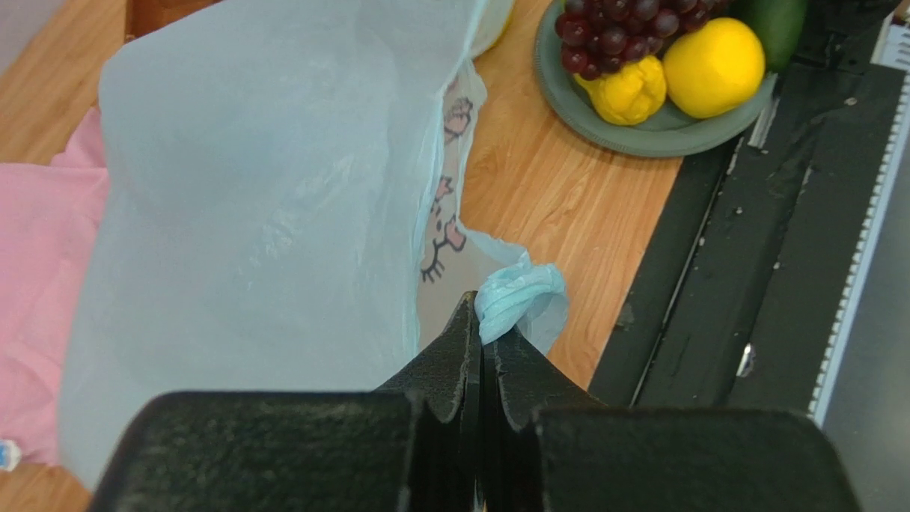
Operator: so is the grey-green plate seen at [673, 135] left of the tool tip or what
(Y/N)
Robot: N
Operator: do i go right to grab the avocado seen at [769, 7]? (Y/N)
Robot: Y
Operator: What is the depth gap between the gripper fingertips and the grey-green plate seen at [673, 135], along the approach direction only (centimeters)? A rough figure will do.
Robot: 27 centimeters or so.
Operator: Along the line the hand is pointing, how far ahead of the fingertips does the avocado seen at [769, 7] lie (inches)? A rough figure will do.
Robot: Around 13 inches forward.
